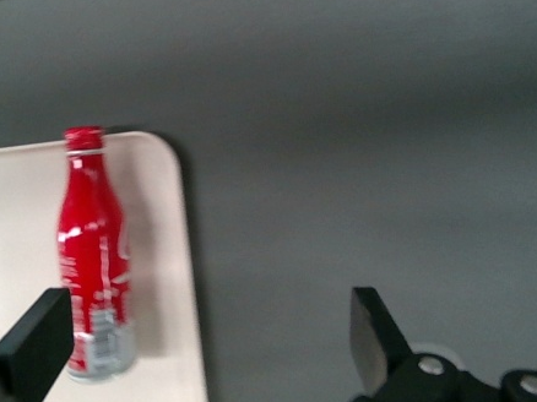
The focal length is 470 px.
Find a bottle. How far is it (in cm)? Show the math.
Pixel: (92, 240)
Opposite edges: (84, 126), (102, 379)
Apparent size = √((102 − 84)² + (379 − 126)²) = 254 px
Physical size ≈ 18.6 cm
Depth = focal length × physical size ÷ apparent size = 470 × 18.6 ÷ 254 = 34.4 cm
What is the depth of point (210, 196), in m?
0.388
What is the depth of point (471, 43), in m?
0.358
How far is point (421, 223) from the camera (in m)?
0.363
